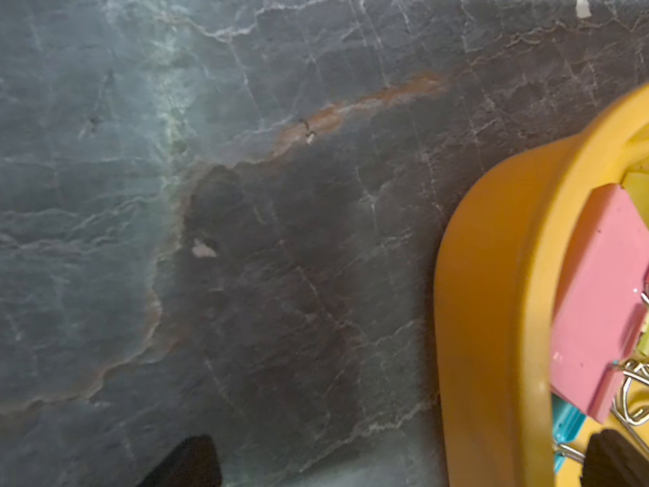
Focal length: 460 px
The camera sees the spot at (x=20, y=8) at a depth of 0.12m.
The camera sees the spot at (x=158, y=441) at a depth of 0.13m.
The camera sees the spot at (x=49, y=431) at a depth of 0.13m.
